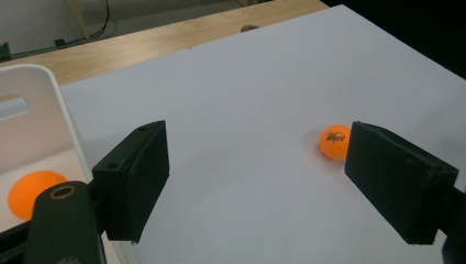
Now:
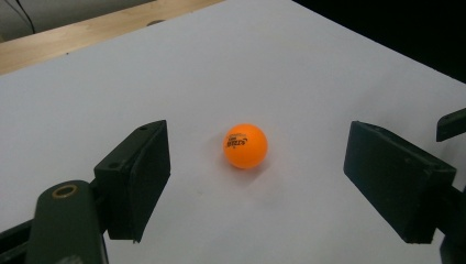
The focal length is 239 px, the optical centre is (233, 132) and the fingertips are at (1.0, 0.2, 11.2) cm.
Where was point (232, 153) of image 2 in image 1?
[330, 146]
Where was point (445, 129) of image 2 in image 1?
out of view
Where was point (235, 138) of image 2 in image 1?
[335, 135]
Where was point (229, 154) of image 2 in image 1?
[325, 146]
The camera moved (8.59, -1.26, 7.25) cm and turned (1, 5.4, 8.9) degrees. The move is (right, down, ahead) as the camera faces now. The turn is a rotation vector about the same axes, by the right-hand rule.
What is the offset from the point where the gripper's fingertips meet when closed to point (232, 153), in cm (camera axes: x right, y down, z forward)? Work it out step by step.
Match in image 1: (330, 146)
Lens distortion: small
Without the rotation = (330, 146) rotated by (-1, -5.4, -8.9) degrees = (306, 137)
Parallax in x = 306 - 232 = 74 px
Pixels from centre = 306 - 233 = 73 px
Depth = (focal length × move right - pixels from centre × move ahead) / parallax = (239 × 8.59 - 73 × 7.25) / 74 = (2053.01 - 529.25) / 74 = 1523.76 / 74 = 20.6 cm
Right of the camera = (x - centre x) × depth / focal length = (232 - 233) × 20.6 / 239 = -0.1 cm
Down from the camera = (y - centre y) × depth / focal length = (153 - 132) × 20.6 / 239 = 1.8 cm
Offset = (right, down, depth) - fingertips = (-0.1, 1.8, 20.6) - (1.0, 0.2, 11.2) = (-1.1, 1.6, 9.4) cm
Between the fingers? no
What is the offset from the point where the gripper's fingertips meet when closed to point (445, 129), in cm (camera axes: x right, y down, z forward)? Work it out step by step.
Match in image 1: out of view, so can't triangulate
Estimated depth ≈ 21.3 cm
Right of the camera ≈ 19.1 cm
Down from the camera ≈ -0.3 cm
Offset = (right, down, depth) - fingertips = (19.1, -0.3, 21.3) - (1.0, 0.2, 11.2) = (18.1, -0.5, 10.1) cm
Between the fingers? no
